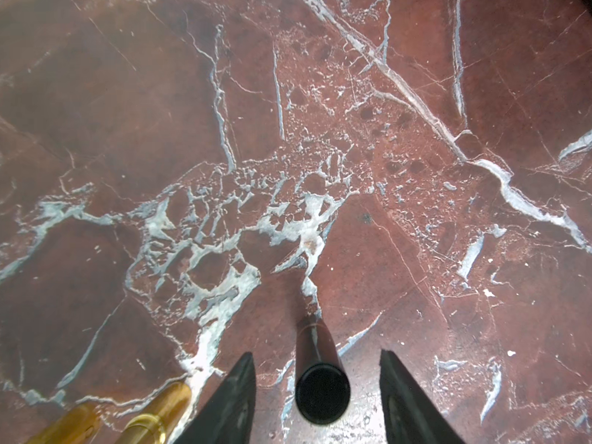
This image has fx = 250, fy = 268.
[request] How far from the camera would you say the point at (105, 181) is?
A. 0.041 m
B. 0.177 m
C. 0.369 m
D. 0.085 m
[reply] B
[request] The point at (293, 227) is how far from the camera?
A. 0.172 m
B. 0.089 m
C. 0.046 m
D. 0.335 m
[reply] A
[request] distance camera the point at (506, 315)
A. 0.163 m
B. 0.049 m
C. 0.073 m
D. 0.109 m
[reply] A
